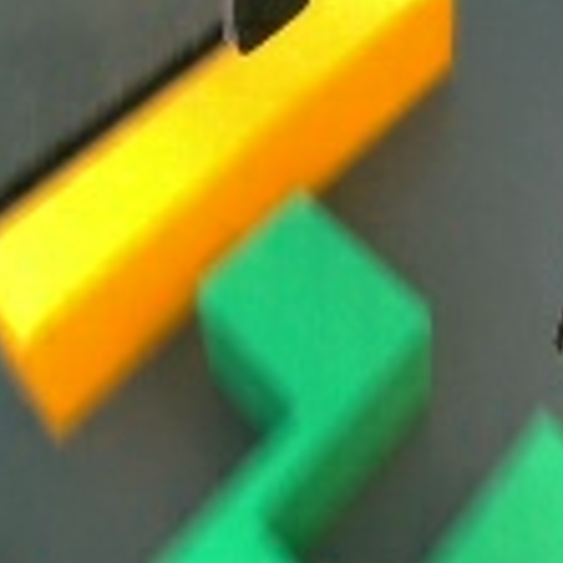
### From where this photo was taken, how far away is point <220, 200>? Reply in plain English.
Point <220, 200> sits 27.5 cm from the camera.

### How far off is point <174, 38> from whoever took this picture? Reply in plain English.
The camera is separated from point <174, 38> by 35.0 cm.

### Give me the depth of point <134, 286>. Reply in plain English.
Point <134, 286> is at a depth of 26.3 cm.

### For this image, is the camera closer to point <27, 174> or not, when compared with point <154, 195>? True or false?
false

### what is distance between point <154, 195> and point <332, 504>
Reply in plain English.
The straight-line distance between point <154, 195> and point <332, 504> is 9.5 cm.

